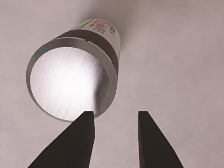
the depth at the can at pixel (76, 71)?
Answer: 127 millimetres.
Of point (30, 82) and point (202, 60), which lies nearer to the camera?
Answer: Point (30, 82).
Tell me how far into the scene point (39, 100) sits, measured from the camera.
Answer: 135 millimetres.
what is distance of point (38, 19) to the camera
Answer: 250 millimetres.
